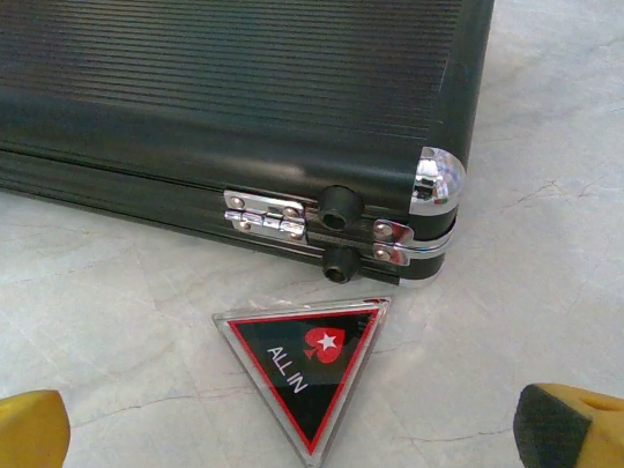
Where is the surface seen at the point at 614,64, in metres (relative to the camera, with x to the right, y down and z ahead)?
(0.181, -0.102, 0.284)

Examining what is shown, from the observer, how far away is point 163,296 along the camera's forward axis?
193 mm

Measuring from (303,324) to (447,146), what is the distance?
82 mm

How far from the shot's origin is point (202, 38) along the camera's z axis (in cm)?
19.8

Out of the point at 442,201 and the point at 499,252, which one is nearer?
the point at 442,201

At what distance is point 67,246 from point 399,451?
0.574ft

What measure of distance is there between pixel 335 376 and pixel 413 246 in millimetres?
53

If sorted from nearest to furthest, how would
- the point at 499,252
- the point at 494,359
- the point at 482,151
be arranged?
the point at 494,359, the point at 499,252, the point at 482,151

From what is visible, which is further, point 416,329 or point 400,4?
point 400,4

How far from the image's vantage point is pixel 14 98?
0.18 m

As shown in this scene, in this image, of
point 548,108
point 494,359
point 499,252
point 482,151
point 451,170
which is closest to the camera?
point 451,170

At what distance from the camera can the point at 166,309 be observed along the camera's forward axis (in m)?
0.19

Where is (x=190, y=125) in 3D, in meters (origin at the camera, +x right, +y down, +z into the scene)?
(-0.043, -0.038, 0.159)

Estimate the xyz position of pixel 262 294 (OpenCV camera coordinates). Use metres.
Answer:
(-0.021, 0.026, 0.191)

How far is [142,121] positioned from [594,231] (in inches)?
7.60

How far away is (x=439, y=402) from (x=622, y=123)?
189 mm

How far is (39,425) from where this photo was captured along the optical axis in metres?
0.08

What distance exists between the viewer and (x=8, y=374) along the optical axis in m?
0.17

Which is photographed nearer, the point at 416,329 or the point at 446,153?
the point at 446,153

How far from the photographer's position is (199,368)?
171 millimetres

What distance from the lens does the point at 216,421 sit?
6.22 inches

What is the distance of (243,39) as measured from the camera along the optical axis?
194 mm

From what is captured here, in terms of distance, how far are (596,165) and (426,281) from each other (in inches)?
4.62
